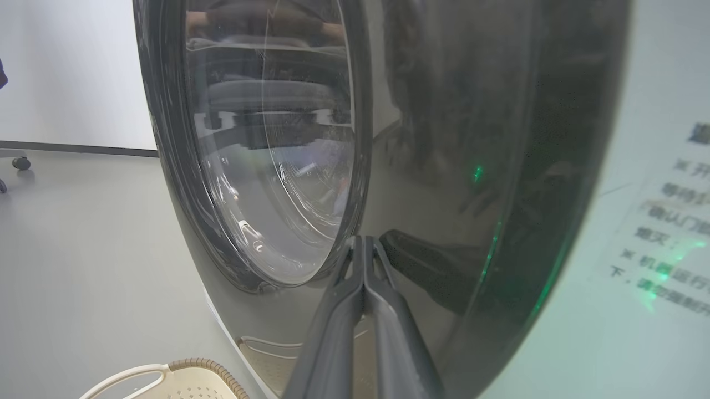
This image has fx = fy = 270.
<question>Looking at this photo, what's the depth of the point at (92, 288)?</question>
<answer>Around 58.7 cm.</answer>
<question>What's the distance from my viewpoint to the point at (122, 156)?</question>
<answer>Somewhere near 128.4 cm.</answer>
<question>Range to the point at (117, 85)?</question>
<answer>Close to 120.1 cm.</answer>
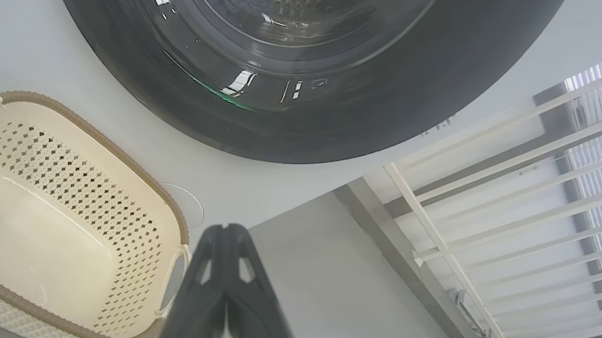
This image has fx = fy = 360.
<question>Looking at this photo, what's the depth of the point at (182, 129)?</question>
<answer>Around 40.6 cm.</answer>
<question>What's the distance from my viewpoint to the point at (229, 142)?</question>
<answer>Somewhere near 41.4 cm.</answer>
<question>Range to the point at (447, 278)?</question>
<answer>Close to 191.8 cm.</answer>
